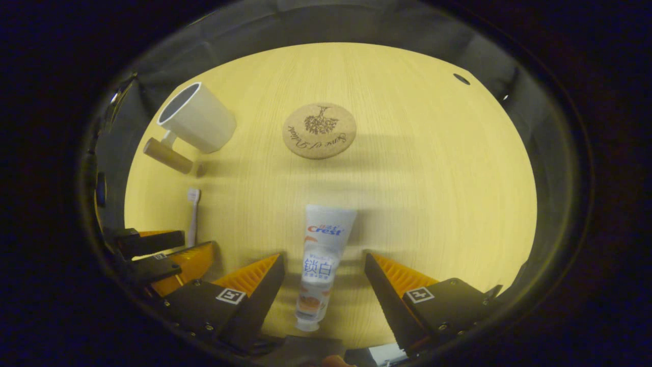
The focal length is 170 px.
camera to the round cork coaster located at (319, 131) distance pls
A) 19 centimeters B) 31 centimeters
A) 19 centimeters
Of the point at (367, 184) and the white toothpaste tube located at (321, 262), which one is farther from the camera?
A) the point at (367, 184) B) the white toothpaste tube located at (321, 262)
A) the point at (367, 184)
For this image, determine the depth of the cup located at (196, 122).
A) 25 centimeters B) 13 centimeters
B) 13 centimeters
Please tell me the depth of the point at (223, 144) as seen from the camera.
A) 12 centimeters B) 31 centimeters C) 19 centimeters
C) 19 centimeters
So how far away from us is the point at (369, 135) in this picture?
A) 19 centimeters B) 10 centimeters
A) 19 centimeters
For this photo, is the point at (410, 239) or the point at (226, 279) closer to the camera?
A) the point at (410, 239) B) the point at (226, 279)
B) the point at (226, 279)
